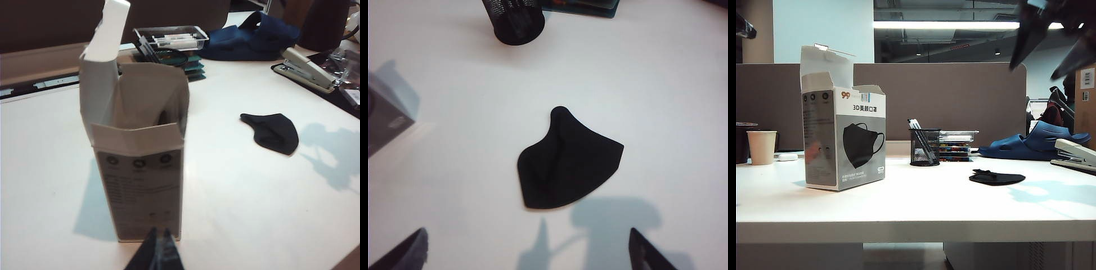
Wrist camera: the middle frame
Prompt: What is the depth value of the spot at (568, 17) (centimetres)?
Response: Around 41.0 centimetres.

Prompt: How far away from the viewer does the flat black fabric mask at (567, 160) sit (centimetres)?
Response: Around 30.2 centimetres.

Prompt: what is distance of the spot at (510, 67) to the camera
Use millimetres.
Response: Around 383 millimetres.

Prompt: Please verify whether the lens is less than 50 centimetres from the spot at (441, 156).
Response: Yes.

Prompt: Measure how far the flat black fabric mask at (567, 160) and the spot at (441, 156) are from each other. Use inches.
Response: Around 6.5 inches.

